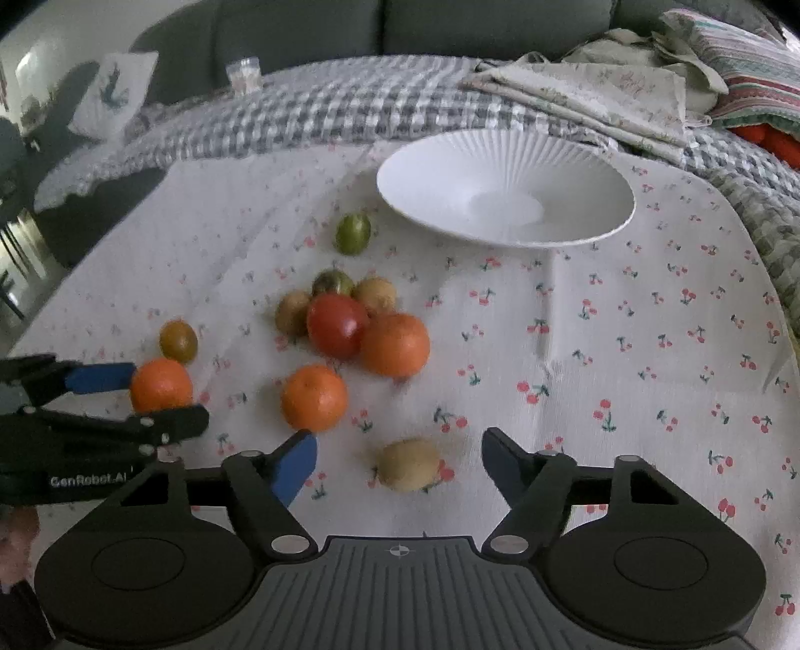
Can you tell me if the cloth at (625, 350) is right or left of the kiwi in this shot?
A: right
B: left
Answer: A: right
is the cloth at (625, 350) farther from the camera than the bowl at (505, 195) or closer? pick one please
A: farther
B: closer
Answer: B: closer
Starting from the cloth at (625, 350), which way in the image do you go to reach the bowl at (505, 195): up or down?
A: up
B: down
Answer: A: up
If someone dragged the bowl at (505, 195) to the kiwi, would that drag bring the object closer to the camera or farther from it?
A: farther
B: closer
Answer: B: closer
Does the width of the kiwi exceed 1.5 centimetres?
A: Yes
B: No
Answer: A: Yes
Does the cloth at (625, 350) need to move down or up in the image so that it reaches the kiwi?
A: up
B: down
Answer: B: down
